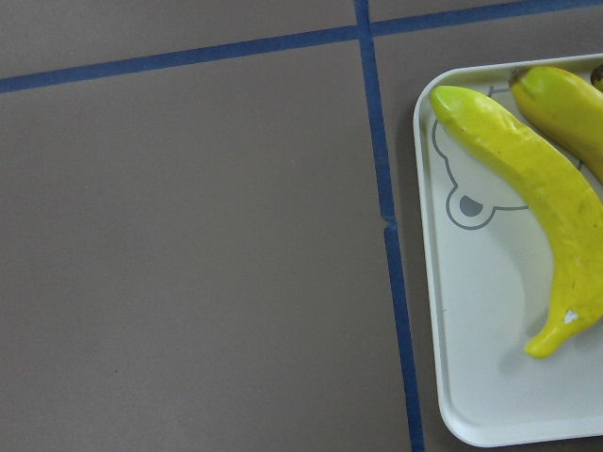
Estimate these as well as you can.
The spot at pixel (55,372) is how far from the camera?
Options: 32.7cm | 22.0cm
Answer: 32.7cm
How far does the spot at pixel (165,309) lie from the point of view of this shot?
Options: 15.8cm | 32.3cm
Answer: 32.3cm
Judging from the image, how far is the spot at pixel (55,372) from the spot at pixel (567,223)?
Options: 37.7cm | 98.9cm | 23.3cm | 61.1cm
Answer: 37.7cm
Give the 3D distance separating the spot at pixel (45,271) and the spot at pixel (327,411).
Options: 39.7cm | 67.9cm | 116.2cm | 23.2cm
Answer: 23.2cm
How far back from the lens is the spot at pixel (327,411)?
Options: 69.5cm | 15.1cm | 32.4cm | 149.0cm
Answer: 32.4cm
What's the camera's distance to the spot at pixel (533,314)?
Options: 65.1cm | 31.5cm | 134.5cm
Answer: 31.5cm
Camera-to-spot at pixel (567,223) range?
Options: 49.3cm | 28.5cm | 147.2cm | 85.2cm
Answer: 28.5cm
